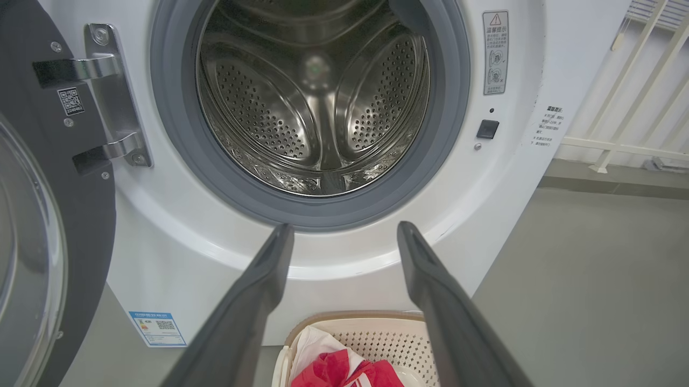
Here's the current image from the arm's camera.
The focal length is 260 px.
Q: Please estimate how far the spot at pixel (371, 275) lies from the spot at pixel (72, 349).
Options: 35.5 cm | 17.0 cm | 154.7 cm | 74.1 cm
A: 35.5 cm
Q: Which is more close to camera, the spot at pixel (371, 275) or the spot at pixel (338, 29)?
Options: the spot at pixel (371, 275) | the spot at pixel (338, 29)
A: the spot at pixel (371, 275)
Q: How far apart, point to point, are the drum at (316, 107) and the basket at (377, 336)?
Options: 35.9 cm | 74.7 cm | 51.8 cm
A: 51.8 cm
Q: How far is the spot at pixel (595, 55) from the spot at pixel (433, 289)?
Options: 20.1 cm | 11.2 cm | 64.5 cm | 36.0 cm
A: 36.0 cm
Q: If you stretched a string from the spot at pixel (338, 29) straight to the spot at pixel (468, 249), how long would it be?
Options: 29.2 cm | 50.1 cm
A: 50.1 cm
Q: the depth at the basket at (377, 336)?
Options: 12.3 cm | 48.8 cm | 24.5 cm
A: 48.8 cm
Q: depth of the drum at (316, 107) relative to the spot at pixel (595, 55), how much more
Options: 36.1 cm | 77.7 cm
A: 36.1 cm
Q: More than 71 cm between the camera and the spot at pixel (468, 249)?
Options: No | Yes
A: No
